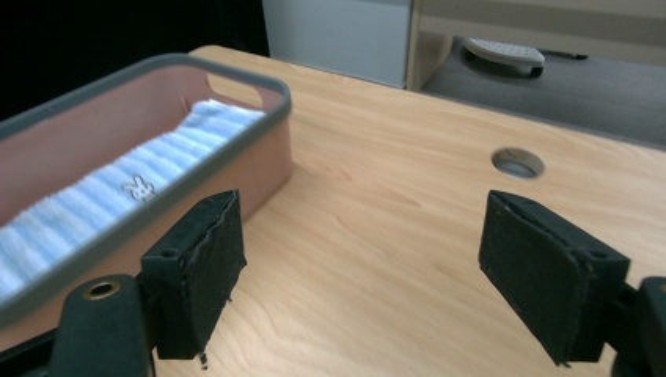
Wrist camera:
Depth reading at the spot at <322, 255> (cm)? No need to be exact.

27cm

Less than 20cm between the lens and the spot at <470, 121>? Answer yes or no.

no

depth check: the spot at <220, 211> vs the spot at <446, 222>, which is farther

the spot at <446, 222>

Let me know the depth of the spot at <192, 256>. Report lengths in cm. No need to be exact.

7cm

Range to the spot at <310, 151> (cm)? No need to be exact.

37cm

